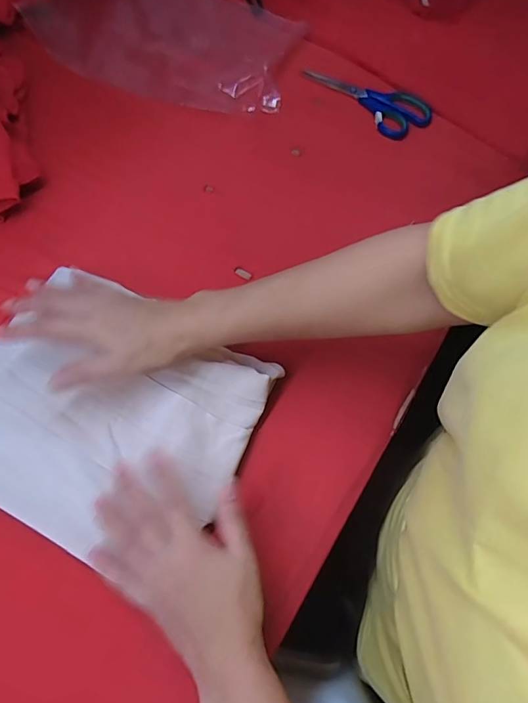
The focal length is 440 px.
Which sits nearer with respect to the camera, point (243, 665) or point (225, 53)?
point (243, 665)

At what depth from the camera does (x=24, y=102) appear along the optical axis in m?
0.530

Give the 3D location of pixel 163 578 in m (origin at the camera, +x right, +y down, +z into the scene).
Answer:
(-0.071, 0.161, 0.317)

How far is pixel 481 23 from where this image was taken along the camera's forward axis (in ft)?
2.057

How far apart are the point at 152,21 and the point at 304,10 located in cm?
22.7

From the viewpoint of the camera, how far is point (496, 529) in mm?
198

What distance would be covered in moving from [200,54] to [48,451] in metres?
0.558

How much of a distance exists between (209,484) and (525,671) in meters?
0.252

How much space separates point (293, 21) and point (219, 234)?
381 millimetres

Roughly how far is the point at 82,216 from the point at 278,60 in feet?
1.203

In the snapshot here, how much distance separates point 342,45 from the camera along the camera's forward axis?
610 millimetres

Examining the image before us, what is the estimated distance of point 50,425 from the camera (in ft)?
1.226

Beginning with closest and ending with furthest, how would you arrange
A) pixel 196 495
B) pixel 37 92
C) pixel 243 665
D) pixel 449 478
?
pixel 449 478 < pixel 243 665 < pixel 196 495 < pixel 37 92

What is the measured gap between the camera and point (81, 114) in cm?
54.3

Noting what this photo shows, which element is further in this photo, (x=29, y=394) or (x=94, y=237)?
(x=94, y=237)

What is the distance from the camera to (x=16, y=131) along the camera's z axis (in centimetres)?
50.9

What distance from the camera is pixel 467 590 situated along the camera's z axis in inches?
8.10

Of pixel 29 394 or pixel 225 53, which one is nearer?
pixel 29 394

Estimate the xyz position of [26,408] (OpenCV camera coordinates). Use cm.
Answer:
(-20.2, 4.8, 37.6)

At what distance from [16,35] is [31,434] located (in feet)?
1.790

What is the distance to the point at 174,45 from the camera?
1.967ft

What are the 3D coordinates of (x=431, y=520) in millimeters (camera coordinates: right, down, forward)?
(100, 100, 262)

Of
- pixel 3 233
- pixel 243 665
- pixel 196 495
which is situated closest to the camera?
pixel 243 665
